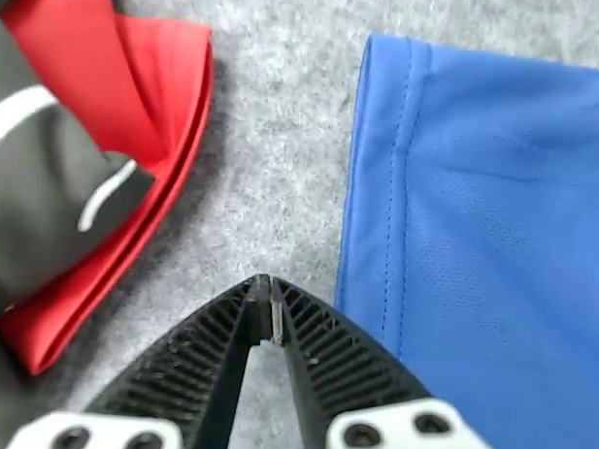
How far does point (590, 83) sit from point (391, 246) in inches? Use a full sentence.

The straight-line distance between point (391, 246) and point (590, 83) is 3.3 inches.

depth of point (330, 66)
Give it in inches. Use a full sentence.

Measured from the camera, point (330, 66) is 5.8 inches away.

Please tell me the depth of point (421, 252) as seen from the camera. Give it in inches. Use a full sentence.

From the look of it, point (421, 252) is 5.6 inches from the camera.

